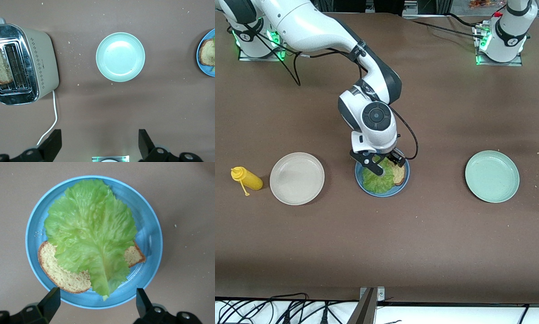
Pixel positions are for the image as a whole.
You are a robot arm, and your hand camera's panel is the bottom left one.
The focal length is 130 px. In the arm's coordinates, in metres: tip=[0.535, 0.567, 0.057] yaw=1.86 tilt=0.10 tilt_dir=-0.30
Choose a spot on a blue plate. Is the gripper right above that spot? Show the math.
Blue plate: at (148, 234)
Going straight down, the gripper lands at: (100, 286)
Offset right in the image ≈ 0.067 m
Offset up in the image ≈ 0.065 m
Image right, in the arm's axes = (cos(yaw), sin(yaw)) = (cos(1.86), sin(1.86)) = (-0.285, 0.958)
Image up, in the arm's axes = (-sin(yaw), cos(yaw)) = (-0.958, -0.285)
Move = offset right · image right + offset up · image up = 0.067 · (-0.285, 0.958) + 0.065 · (-0.958, -0.285) = (-0.081, 0.046) m
Goal = tip + move = (0.535, 0.567) + (-0.081, 0.046) = (0.454, 0.613) m
Distance to move = √((-0.081)² + 0.046²) = 0.093 m
Lined up (within 0.02 m)? 0.093 ≥ 0.02, so no
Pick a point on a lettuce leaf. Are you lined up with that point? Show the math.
Lettuce leaf: at (92, 236)
Going straight down, the gripper lands at: (100, 286)
Offset right in the image ≈ -0.009 m
Offset up in the image ≈ 0.067 m
Image right, in the arm's axes = (cos(yaw), sin(yaw)) = (cos(1.86), sin(1.86)) = (-0.285, 0.958)
Image up, in the arm's axes = (-sin(yaw), cos(yaw)) = (-0.958, -0.285)
Move = offset right · image right + offset up · image up = -0.009 · (-0.285, 0.958) + 0.067 · (-0.958, -0.285) = (-0.062, -0.028) m
Goal = tip + move = (0.535, 0.567) + (-0.062, -0.028) = (0.473, 0.539) m
Distance to move = √((-0.062)² + (-0.028)²) = 0.068 m
Lined up (within 0.02 m)? 0.068 ≥ 0.02, so no
